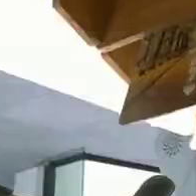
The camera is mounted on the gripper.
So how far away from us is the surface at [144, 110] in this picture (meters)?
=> Around 0.138 meters.
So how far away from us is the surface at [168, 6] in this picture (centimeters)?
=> Depth: 15.8 centimeters.
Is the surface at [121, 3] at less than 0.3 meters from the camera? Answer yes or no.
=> Yes.
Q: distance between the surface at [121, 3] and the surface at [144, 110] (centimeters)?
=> Estimated: 5.5 centimeters.
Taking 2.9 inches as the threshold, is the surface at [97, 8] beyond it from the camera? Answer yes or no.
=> Yes.
